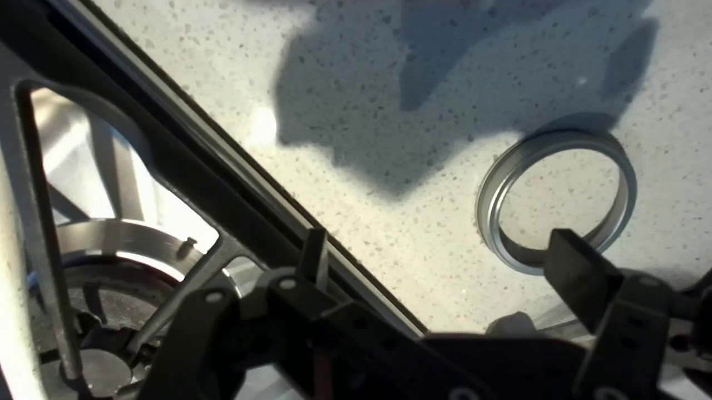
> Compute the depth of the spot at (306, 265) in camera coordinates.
128 millimetres
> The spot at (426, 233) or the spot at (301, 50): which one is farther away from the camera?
the spot at (426, 233)
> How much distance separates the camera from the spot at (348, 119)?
209 millimetres
